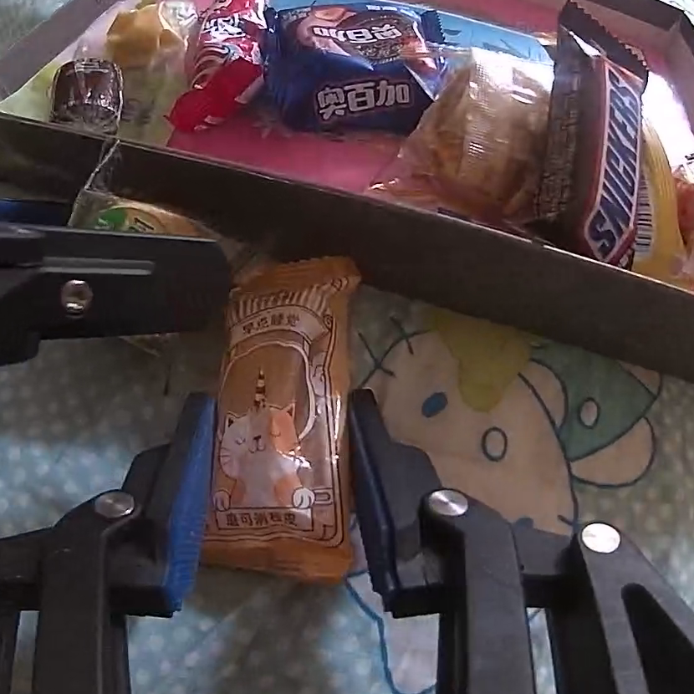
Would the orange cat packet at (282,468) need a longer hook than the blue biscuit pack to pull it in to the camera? no
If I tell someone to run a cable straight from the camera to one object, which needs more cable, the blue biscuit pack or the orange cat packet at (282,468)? the blue biscuit pack
